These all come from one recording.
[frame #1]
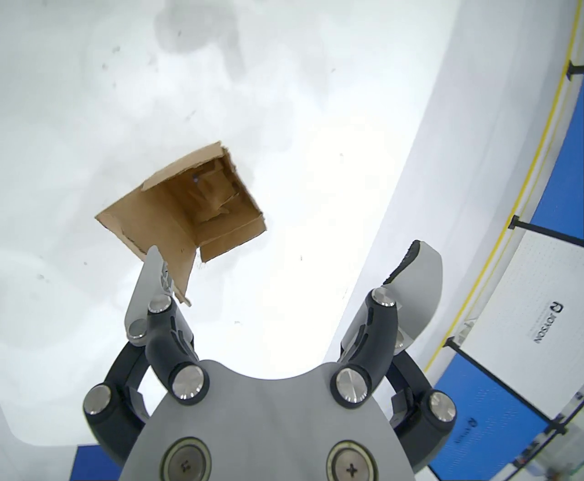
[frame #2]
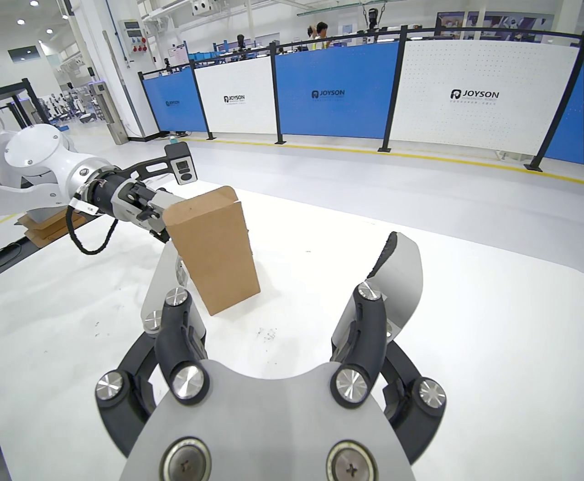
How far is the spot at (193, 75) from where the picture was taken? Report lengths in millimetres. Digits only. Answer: 3015
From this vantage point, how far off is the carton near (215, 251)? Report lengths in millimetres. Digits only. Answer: 256
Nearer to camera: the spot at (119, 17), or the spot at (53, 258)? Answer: spot at (53, 258)
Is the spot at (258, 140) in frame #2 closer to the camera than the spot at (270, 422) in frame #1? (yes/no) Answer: no
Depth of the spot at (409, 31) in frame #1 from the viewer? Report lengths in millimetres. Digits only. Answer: 304
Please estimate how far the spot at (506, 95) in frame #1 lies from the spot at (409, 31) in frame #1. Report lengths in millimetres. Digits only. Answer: 1699
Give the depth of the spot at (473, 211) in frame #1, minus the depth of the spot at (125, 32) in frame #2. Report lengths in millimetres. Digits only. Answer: -1637
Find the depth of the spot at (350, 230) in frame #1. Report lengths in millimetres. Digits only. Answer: 396
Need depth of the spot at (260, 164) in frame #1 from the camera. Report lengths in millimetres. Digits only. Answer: 300
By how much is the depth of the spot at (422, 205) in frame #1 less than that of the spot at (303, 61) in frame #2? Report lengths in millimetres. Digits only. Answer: 936
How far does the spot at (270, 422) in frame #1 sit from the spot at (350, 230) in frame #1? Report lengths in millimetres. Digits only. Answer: 369
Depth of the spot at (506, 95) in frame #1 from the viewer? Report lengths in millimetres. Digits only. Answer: 1285
